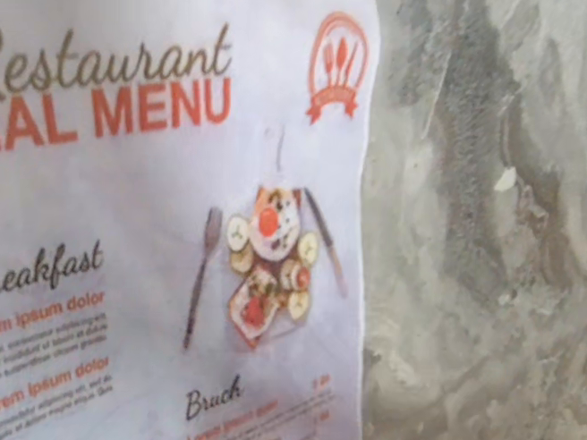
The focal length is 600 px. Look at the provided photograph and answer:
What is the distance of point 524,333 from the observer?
0.247m

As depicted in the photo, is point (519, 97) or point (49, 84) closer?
point (49, 84)

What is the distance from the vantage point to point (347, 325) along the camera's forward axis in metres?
0.168

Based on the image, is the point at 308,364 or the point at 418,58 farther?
the point at 418,58

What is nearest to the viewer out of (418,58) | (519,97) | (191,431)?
(191,431)

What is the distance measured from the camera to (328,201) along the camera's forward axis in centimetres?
15.7

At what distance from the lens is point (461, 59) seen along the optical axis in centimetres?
19.4

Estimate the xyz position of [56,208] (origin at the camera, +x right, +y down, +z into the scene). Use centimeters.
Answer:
(-4.1, -0.2, 9.9)

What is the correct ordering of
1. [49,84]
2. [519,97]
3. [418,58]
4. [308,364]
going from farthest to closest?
[519,97] → [418,58] → [308,364] → [49,84]

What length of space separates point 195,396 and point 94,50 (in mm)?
70

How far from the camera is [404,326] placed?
18.9 centimetres

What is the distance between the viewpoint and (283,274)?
147 mm

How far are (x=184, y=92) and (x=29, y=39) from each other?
3.4 centimetres

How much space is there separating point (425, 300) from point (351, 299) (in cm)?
3.6

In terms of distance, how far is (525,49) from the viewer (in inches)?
8.72

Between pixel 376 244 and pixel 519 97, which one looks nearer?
pixel 376 244

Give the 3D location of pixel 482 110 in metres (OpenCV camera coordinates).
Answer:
(0.051, -0.028, 0.207)

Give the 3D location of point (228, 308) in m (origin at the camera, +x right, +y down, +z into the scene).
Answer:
(-0.014, 0.018, 0.134)

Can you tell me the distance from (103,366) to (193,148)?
0.045 metres

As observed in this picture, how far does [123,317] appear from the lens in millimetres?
112

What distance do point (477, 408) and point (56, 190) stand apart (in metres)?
0.176

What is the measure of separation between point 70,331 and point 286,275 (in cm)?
5.9

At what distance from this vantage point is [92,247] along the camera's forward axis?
106 millimetres
